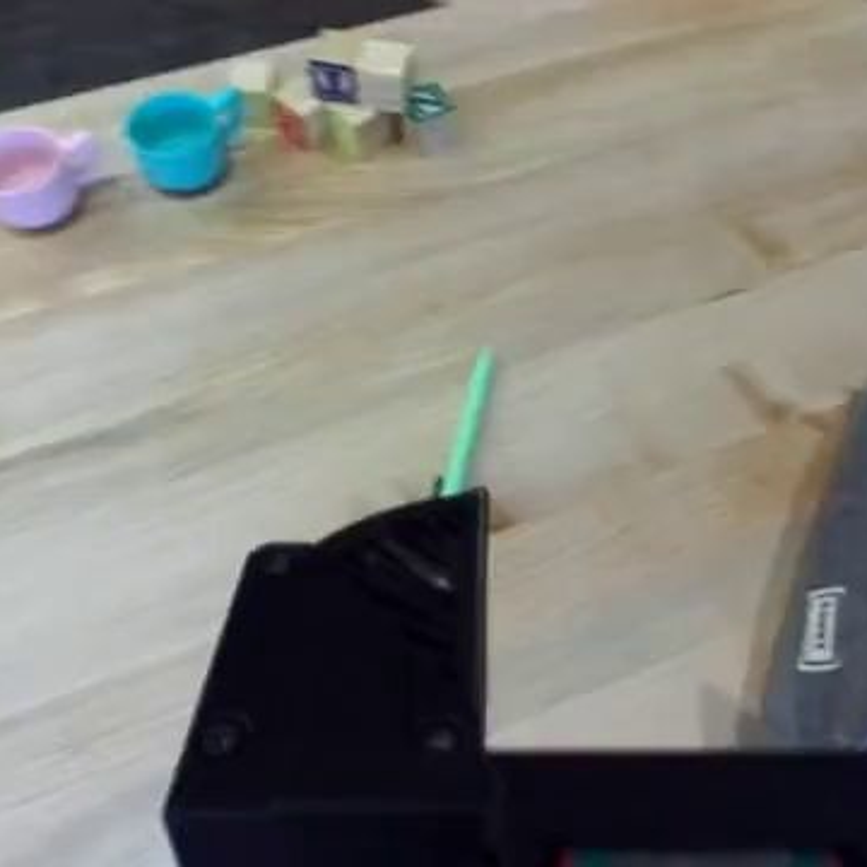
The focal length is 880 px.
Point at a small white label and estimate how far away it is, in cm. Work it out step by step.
Pixel: (820, 637)
Edge pixels: (818, 671), (823, 587)
Apparent span = sqrt((823 - 818)^2 + (671 - 587)^2) = 84 px
Actual span ≈ 3.6 cm
Distance = focal length * actual span / apparent span = 880 * 3.6 / 84 = 37.7 cm
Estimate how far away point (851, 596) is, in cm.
36.9
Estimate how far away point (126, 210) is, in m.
0.550
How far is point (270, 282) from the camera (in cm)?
52.4
